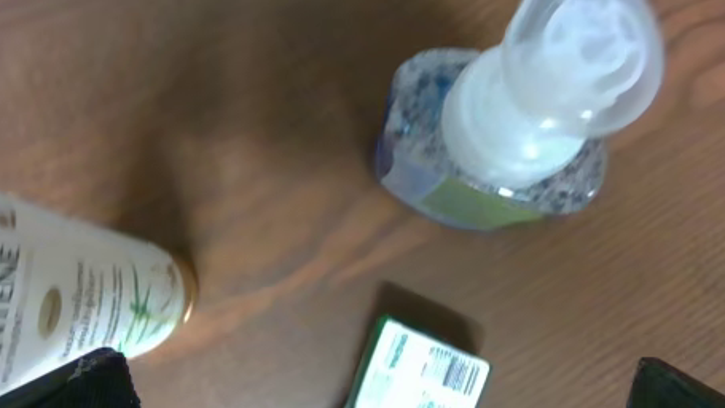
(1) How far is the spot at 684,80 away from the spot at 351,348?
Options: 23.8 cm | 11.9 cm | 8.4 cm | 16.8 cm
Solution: 23.8 cm
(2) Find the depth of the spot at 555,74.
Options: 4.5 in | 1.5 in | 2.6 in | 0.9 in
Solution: 4.5 in
